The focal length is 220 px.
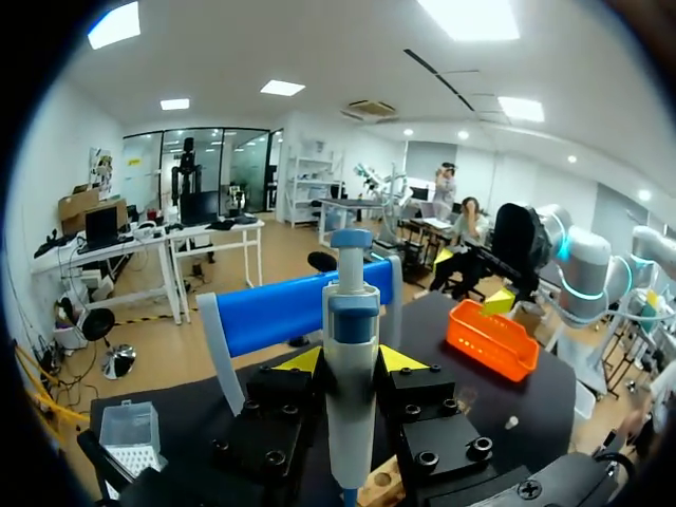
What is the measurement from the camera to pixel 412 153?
565.9 cm

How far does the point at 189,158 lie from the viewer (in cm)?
202.5

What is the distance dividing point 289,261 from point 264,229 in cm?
165.8

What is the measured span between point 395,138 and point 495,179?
9.872ft

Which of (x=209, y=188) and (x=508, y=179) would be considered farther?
(x=209, y=188)

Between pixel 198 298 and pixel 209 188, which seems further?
pixel 209 188

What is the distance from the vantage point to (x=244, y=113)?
3.896m

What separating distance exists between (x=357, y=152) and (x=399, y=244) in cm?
328.9

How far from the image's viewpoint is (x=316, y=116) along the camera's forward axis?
4139 mm

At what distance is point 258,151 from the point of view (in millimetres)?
4966

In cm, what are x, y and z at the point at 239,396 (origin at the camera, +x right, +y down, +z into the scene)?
(-12.4, 15.1, 20.1)

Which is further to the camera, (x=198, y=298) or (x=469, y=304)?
(x=469, y=304)

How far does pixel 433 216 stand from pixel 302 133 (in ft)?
10.879

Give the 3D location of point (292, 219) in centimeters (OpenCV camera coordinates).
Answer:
(-113.7, -90.3, 438.3)

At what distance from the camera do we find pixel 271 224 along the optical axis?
180.89 inches

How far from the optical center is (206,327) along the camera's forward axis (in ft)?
0.595

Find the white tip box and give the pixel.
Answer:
(132,437)

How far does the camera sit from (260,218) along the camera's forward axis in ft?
16.720
